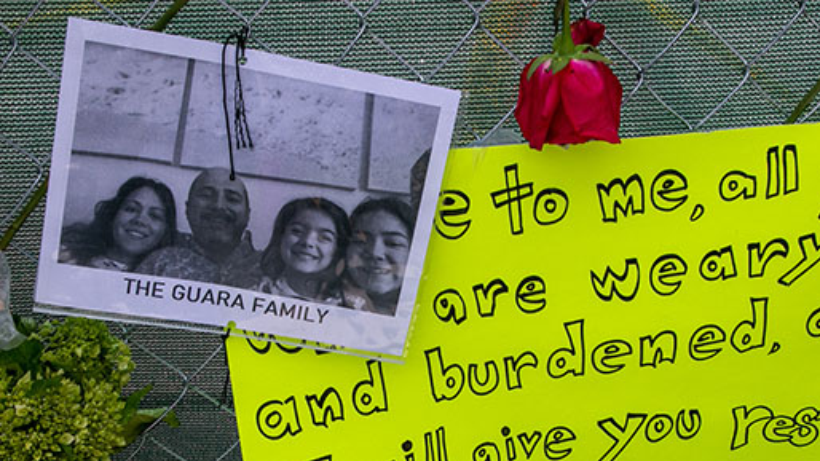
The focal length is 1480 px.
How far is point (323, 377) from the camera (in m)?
1.137
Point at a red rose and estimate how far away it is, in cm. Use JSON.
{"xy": [570, 91], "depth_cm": 100.0}
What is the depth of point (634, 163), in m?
1.127
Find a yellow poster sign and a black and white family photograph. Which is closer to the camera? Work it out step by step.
Yellow poster sign: at (602, 350), depth ≈ 117.3 cm
Black and white family photograph: at (238, 190), depth ≈ 106.3 cm
Depths: 106.3 < 117.3
Closer: black and white family photograph
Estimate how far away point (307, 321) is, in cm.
110.0
